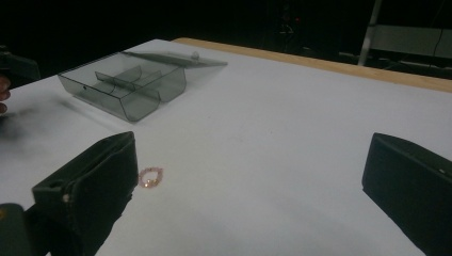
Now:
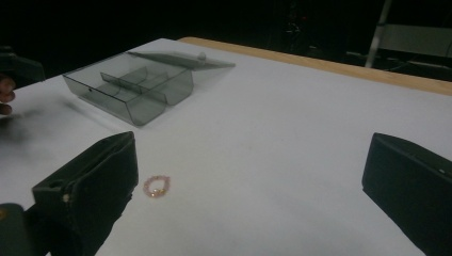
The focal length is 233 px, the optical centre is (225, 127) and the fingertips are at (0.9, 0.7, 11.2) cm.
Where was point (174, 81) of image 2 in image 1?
[167, 79]
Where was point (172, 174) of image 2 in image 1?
[165, 166]
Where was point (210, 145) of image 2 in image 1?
[202, 139]
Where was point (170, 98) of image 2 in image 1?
[163, 95]
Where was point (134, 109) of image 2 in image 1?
[128, 106]
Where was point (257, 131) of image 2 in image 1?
[249, 126]
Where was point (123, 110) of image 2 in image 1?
[117, 107]
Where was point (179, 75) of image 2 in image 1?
[172, 72]
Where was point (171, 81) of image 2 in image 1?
[163, 79]
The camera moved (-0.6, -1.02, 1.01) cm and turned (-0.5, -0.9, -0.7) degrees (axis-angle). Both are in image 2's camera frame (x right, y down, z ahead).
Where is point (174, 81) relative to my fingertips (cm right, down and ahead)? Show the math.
Match in image 1: (167, 79)
Lens distortion: small
Corrected for the turn = (167, 79) rotated by (0.5, 0.9, 0.7) degrees = (171, 76)
Parallax in y = 76 - 81 = -5 px, too small to triangulate
Estimated depth ≈ 34.4 cm
Right of the camera = (x - centre x) × depth / focal length = (174 - 225) × 34.4 / 233 = -7.5 cm
Down from the camera = (y - centre y) × depth / focal length = (81 - 127) × 34.4 / 233 = -6.8 cm
From the fingertips = (right, down, depth) - fingertips = (-7.5, -6.8, 34.4) - (0.9, 0.7, 11.2) = (-8.4, -7.5, 23.2) cm
Is that point where the fingertips would close? no
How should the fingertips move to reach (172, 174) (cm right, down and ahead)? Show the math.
Match in image 1: (165, 166)
Lens distortion: small
Corrected for the turn = (165, 166) rotated by (0.5, 0.9, 0.7) degrees = (169, 163)
Parallax in y = 163 - 174 = -11 px
Pixels from centre = 163 - 127 = 36 px
Depth = (focal length × move down - pixels from centre × move ahead) / parallax = (233 × (-1.02) - 36 × 1.01) / (-11) = (-237.66 - 36.36) / (-11) = -274.02 / (-11) = 24.9 cm
Right of the camera = (x - centre x) × depth / focal length = (172 - 225) × 24.9 / 233 = -5.7 cm
Down from the camera = (y - centre y) × depth / focal length = (174 - 127) × 24.9 / 233 = 5.0 cm
From the fingertips = (right, down, depth) - fingertips = (-5.7, 5.0, 24.9) - (0.9, 0.7, 11.2) = (-6.6, 4.3, 13.7) cm
Is that point where the fingertips would close? no
